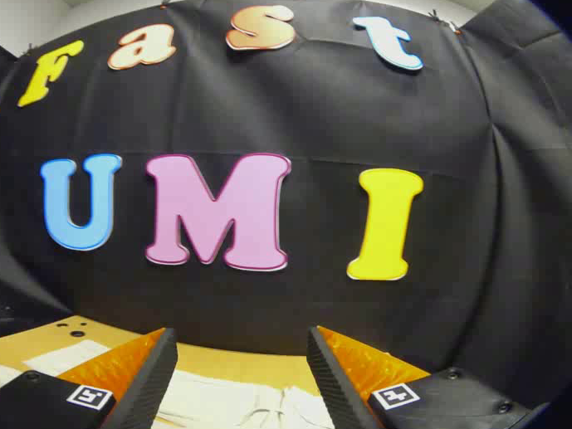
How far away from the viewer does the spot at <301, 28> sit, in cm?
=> Roughly 54.5 centimetres from the viewpoint.
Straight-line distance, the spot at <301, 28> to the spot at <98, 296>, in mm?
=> That's roughly 1075 millimetres.
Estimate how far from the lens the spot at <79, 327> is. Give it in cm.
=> The depth is 60.5 centimetres.
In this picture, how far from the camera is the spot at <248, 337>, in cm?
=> 66.6 centimetres.
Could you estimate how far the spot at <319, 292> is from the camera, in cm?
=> Close to 63.1 centimetres.
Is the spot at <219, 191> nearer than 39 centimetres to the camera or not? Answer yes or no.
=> No.
